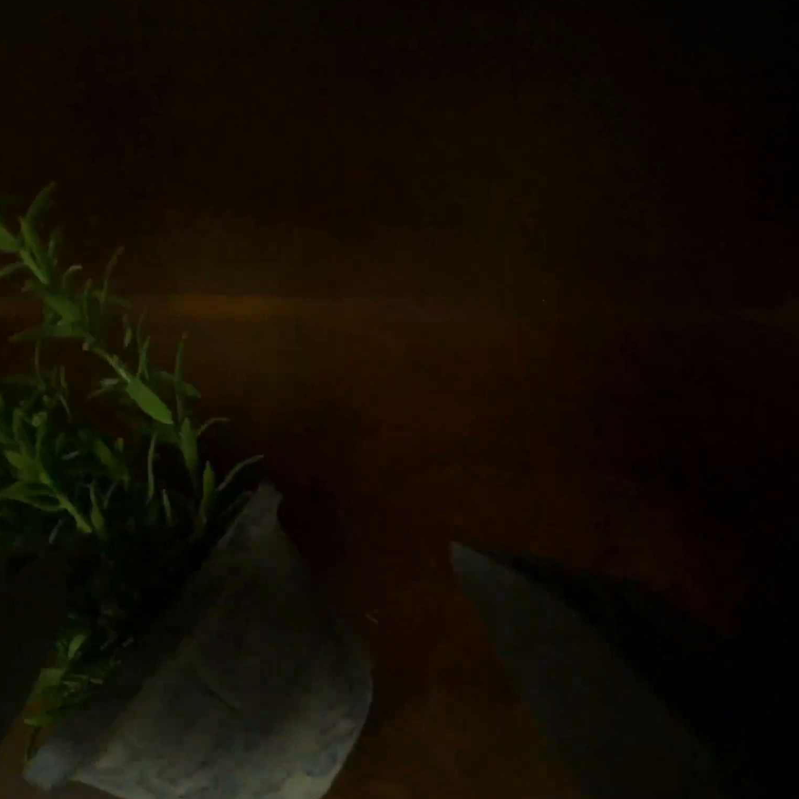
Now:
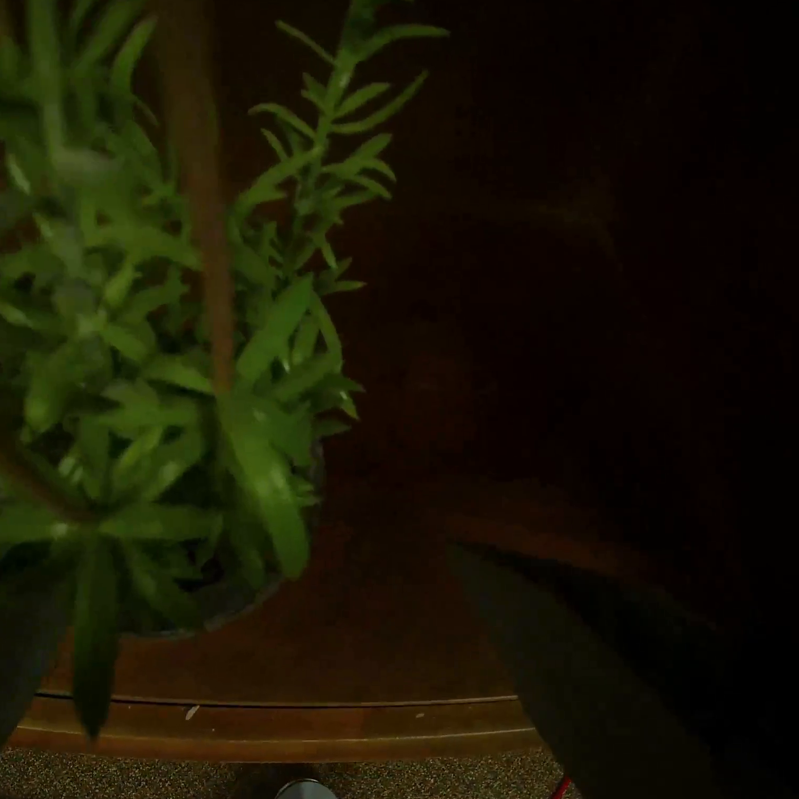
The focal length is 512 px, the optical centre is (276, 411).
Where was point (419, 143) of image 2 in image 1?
[621, 249]
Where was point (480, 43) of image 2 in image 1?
[698, 137]
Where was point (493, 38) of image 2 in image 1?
[712, 131]
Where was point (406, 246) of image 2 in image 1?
[609, 373]
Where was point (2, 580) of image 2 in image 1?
on the gripper
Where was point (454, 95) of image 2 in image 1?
[666, 196]
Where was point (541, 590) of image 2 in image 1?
on the gripper
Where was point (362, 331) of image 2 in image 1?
[565, 493]
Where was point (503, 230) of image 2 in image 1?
[720, 347]
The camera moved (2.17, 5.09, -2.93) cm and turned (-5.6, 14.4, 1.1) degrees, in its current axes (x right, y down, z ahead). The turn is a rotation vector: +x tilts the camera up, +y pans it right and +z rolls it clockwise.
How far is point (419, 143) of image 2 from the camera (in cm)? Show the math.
Match in image 1: (621, 249)
Lens distortion: too large to triangulate
Depth ≈ 28.8 cm
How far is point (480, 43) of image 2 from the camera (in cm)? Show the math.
Match in image 1: (698, 137)
Lens distortion: too large to triangulate
Depth ≈ 23.7 cm
